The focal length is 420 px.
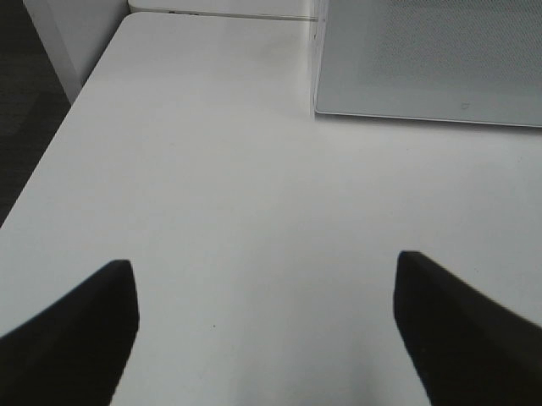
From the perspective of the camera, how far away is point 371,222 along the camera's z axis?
44.4 cm

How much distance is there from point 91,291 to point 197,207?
363mm

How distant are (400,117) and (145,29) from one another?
443 mm

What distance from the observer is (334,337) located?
1.202 feet

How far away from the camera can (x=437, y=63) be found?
46.4cm

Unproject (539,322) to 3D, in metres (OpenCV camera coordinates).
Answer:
(0.240, 0.123, 0.375)

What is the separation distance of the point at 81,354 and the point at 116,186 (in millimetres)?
413

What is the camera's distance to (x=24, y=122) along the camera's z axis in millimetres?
1904

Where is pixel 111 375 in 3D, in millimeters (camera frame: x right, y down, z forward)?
(-39, 47, 103)

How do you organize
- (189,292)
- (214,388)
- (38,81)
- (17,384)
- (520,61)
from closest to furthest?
(17,384) < (214,388) < (189,292) < (520,61) < (38,81)

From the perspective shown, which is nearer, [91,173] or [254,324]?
[254,324]

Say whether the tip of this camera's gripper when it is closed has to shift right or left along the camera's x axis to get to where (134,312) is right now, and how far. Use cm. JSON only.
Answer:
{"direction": "left", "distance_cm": 3.8}

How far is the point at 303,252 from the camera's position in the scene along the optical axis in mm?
422

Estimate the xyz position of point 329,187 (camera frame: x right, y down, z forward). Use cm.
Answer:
(6.9, 0.3, 47.7)

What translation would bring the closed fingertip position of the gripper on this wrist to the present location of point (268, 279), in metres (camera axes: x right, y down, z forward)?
(0.000, 0.060, 0.282)

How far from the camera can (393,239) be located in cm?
43.0

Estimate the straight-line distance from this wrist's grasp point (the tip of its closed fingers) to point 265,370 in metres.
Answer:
0.26

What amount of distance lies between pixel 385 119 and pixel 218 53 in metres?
0.28

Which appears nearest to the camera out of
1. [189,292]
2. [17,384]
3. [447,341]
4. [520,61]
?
[17,384]

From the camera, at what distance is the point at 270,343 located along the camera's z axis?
362 mm

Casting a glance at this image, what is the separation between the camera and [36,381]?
0.234 feet

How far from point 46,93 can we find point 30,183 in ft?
5.91

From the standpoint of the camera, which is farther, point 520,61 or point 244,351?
point 520,61

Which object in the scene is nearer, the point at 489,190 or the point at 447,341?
the point at 447,341

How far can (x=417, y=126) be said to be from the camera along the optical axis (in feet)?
1.77

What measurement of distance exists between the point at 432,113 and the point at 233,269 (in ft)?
1.02

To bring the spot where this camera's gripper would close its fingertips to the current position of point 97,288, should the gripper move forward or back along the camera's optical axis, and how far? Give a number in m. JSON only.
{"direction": "back", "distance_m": 0.022}
